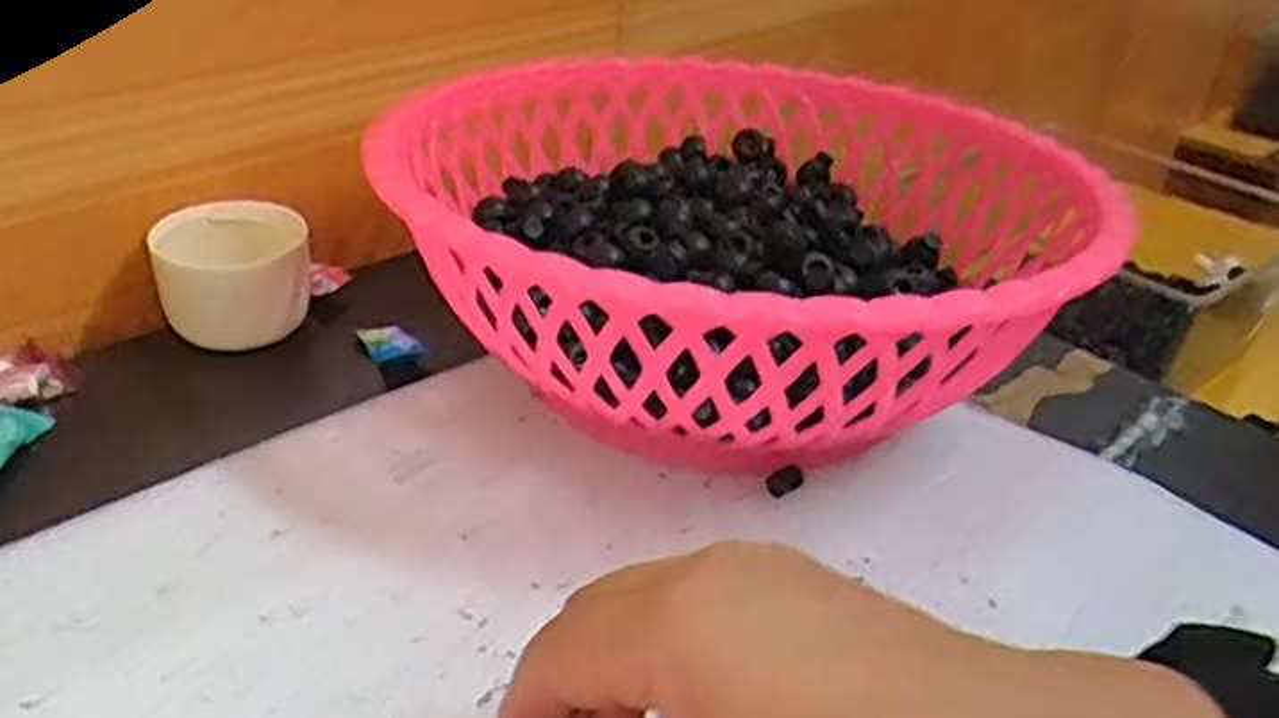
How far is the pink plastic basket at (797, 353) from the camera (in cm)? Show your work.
Edges: (375, 192), (1126, 197)
Physical span: about 33.7 cm
Apparent span = sqrt((1126 - 375)^2 + (197 - 192)^2) = 751 px
Focal length: about 1100 px
Distance = focal length * physical span / apparent span = 1100 * 33.7 / 751 = 49.4 cm
